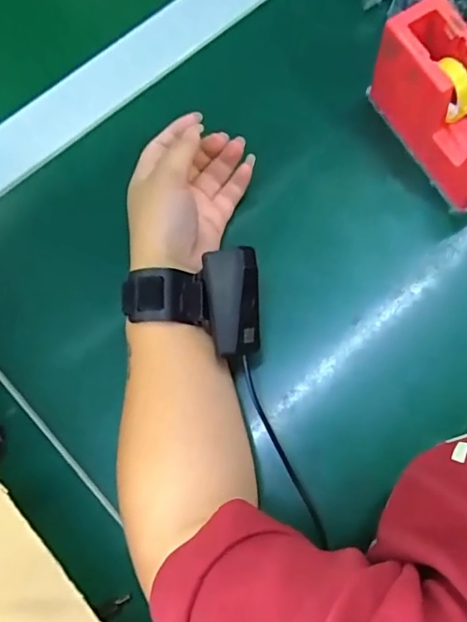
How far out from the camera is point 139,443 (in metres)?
0.322

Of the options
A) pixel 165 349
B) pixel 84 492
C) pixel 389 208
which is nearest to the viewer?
pixel 165 349

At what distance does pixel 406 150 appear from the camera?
16.36 inches

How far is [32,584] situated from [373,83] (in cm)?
42.4

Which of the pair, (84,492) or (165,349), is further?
(84,492)

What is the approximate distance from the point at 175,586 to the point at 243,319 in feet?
0.526

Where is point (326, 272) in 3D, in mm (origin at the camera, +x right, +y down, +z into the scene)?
(85, -32, 451)

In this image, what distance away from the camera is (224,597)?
0.213 m

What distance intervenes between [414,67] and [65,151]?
0.952 feet

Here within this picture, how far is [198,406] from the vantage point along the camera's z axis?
0.331 meters

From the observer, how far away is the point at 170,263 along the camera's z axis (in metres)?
0.351

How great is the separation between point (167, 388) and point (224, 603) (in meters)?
0.145

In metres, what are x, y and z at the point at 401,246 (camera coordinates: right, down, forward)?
(0.146, -0.054, 0.429)

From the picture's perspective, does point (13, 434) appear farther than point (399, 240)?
No

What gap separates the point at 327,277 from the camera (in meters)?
0.452

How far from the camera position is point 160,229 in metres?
0.348

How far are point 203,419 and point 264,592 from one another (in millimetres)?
135

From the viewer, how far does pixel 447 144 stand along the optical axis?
37.2 centimetres

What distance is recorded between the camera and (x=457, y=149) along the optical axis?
370 millimetres

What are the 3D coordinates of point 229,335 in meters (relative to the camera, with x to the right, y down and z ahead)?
(0.000, 0.018, 0.332)

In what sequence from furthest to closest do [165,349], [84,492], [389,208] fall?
1. [389,208]
2. [84,492]
3. [165,349]

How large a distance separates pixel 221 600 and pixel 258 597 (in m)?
0.018

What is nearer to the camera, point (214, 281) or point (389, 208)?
point (214, 281)
